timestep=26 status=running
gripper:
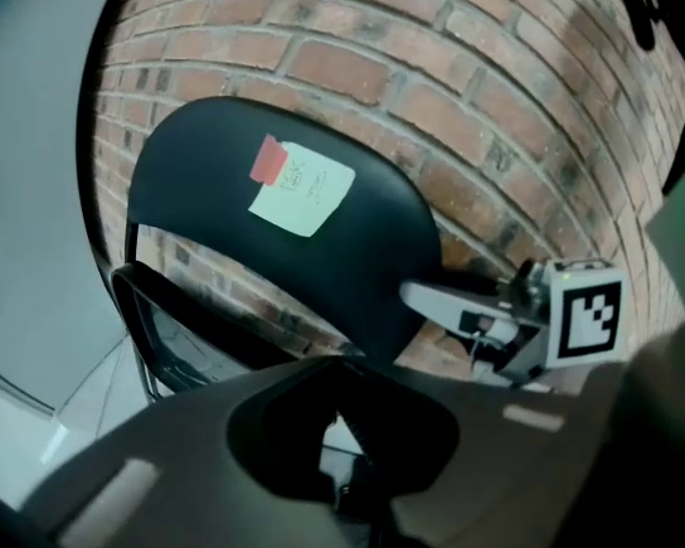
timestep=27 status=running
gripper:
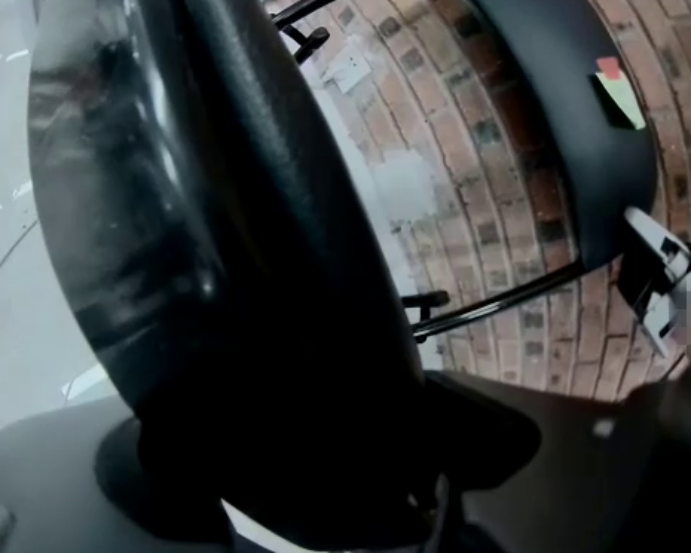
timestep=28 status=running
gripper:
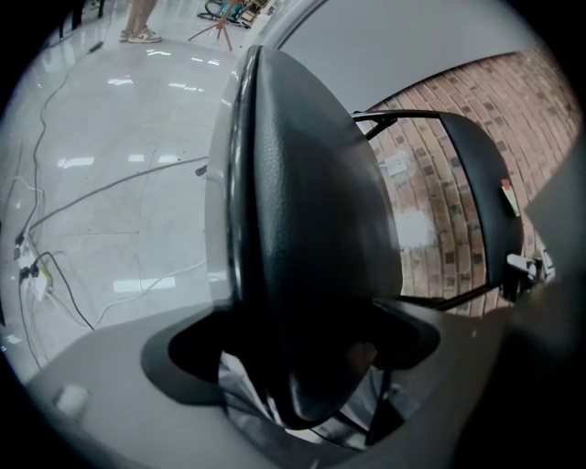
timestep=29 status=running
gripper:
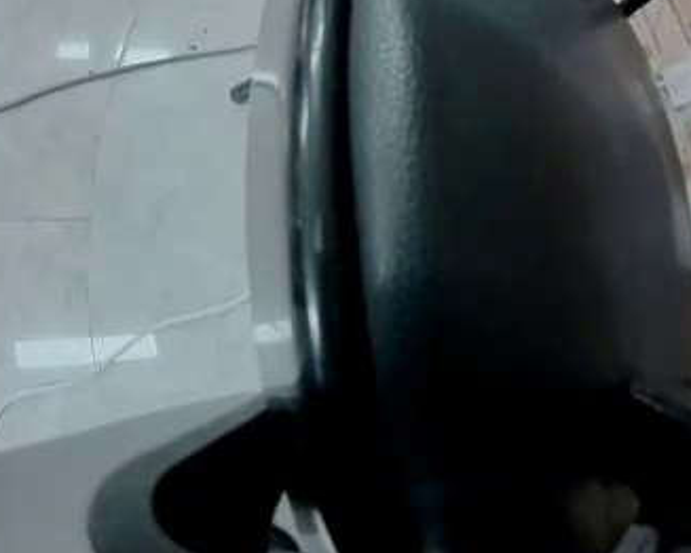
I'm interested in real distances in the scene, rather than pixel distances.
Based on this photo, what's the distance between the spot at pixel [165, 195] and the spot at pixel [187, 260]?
~8.7 cm
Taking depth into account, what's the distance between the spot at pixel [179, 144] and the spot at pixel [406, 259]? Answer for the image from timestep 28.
~99.1 cm
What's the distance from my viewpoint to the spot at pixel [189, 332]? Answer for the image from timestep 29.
~40.8 cm
